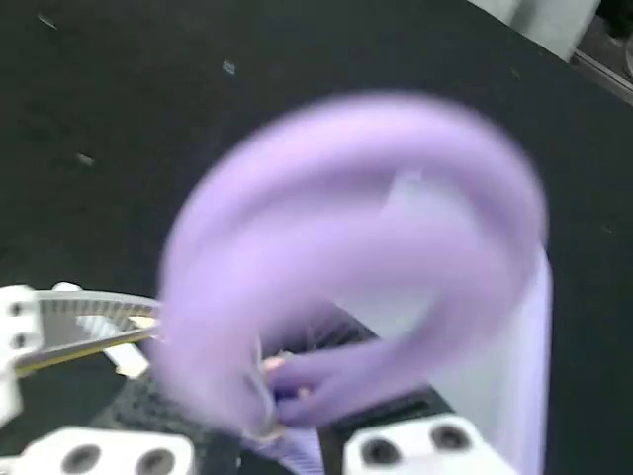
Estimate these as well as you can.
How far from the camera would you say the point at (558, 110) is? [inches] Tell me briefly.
Relative to the camera, the point at (558, 110) sits at a depth of 13.8 in.
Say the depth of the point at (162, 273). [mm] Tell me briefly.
The point at (162, 273) lies at roughly 284 mm from the camera.
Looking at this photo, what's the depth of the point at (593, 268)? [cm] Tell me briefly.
The camera is separated from the point at (593, 268) by 30.5 cm.
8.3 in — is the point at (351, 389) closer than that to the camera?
yes
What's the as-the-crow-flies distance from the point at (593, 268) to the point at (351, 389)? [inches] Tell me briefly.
The straight-line distance between the point at (593, 268) and the point at (351, 389) is 11.1 in.
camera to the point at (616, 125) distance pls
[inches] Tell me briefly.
Seen from the camera, the point at (616, 125) lies at a depth of 13.7 in.
